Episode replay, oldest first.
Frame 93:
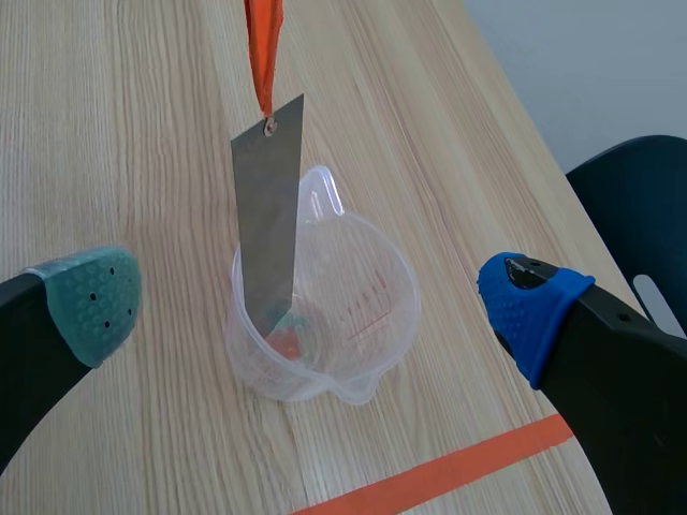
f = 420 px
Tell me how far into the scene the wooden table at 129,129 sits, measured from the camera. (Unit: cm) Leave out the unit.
29.4
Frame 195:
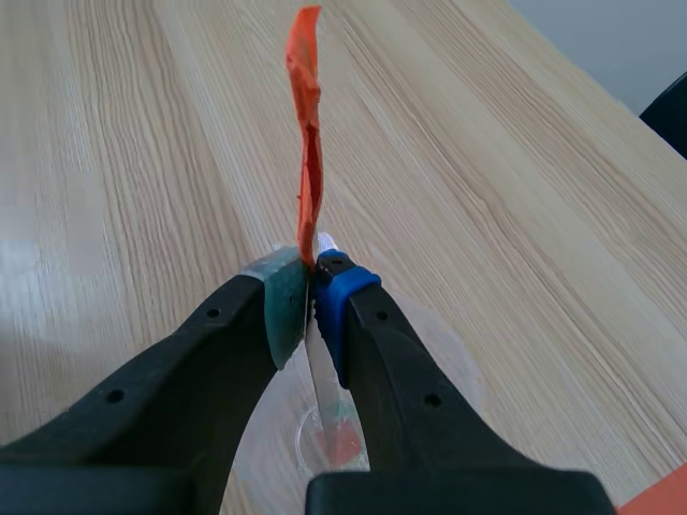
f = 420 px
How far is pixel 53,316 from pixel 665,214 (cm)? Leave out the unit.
44.9
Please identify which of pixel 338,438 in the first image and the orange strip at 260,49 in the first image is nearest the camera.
orange strip at 260,49 in the first image
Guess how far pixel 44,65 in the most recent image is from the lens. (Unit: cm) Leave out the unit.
34.8
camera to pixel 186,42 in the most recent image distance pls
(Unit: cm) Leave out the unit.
38.4
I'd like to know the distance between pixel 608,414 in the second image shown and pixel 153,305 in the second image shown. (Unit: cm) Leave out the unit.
28.0
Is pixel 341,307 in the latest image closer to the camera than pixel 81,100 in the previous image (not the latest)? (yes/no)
Yes
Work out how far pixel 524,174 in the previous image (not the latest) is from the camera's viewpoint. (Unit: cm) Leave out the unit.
46.7
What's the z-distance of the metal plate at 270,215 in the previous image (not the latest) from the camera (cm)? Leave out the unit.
18.6
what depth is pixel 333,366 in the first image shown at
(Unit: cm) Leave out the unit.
27.1
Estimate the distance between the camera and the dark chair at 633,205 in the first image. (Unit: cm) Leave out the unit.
55.1
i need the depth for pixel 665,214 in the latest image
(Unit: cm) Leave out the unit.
34.1
